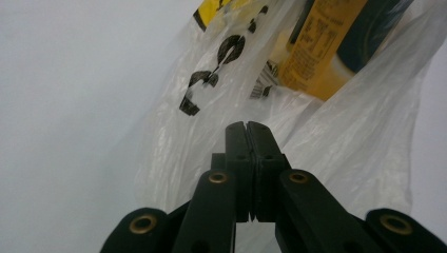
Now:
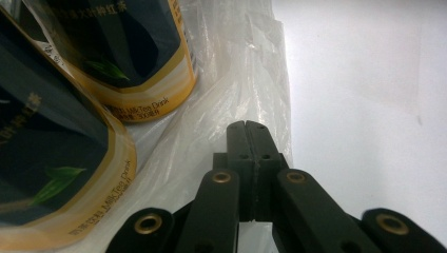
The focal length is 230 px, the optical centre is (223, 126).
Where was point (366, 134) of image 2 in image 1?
out of view
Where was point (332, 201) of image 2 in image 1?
on the gripper
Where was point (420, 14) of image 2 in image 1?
out of view
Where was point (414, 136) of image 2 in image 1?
out of view
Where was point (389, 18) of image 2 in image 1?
out of view
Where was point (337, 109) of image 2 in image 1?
out of view
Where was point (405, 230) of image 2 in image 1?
on the gripper
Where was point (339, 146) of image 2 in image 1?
out of view
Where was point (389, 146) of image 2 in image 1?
out of view
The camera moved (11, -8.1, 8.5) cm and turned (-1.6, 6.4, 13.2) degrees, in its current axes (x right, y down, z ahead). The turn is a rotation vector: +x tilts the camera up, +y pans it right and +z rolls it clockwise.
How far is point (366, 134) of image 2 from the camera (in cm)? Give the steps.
In image 1: out of view, so can't triangulate
Depth by eye ≈ 11.9 cm
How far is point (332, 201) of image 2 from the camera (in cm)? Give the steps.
In image 1: it moves with the camera, so can't triangulate
Depth by eye ≈ 5.9 cm
